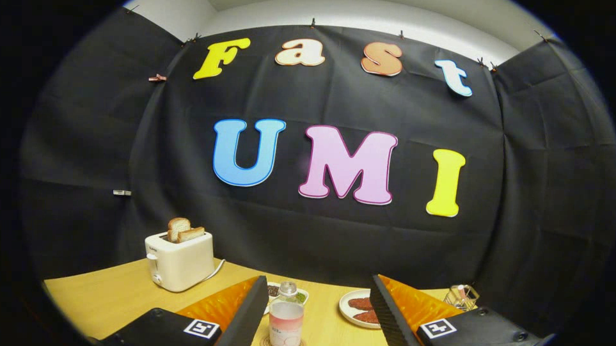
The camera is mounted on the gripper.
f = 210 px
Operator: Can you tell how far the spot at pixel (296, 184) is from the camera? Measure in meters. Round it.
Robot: Approximately 0.77 meters.
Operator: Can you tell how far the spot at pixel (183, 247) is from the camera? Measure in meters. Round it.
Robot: Approximately 0.46 meters.
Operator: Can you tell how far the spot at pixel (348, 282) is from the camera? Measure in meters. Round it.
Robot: Approximately 0.69 meters.
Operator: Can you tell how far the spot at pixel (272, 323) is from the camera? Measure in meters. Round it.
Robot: Approximately 0.25 meters.
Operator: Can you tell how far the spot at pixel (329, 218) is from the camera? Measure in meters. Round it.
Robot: Approximately 0.73 meters.
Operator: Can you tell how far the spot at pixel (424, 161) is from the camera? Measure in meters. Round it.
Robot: Approximately 0.71 meters.
